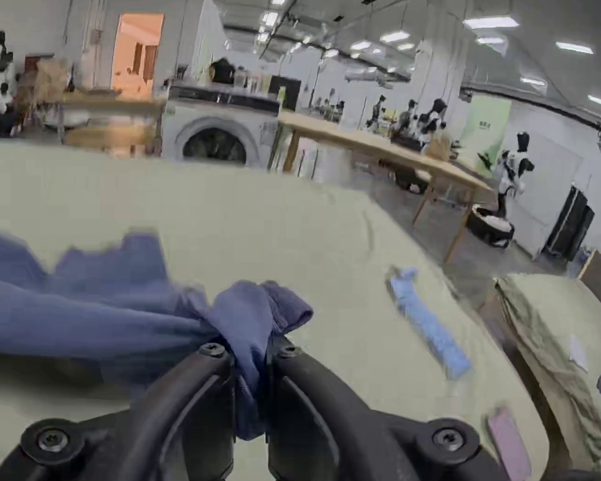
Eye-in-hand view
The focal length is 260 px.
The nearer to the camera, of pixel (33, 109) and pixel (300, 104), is pixel (33, 109).
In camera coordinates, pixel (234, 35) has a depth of 5.57 m.
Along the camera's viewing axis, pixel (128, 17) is 3.54 m out.
